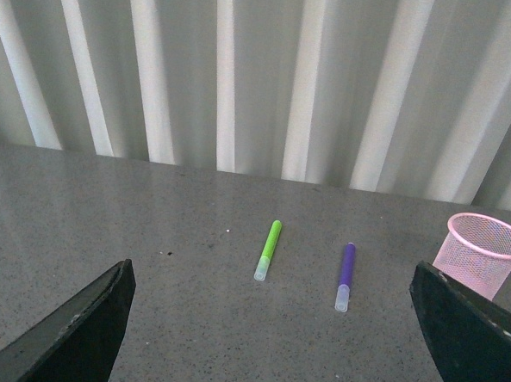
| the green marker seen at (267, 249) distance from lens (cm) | 52 |
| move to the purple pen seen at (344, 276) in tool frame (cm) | right: 14 / down: 26 / forward: 28 |
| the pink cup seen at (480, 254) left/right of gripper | right |
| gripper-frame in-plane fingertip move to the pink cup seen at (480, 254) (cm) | right: 28 / down: 18 |
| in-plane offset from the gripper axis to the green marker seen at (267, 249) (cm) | right: 4 / down: 25 |
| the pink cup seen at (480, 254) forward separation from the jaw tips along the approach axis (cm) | 24 |
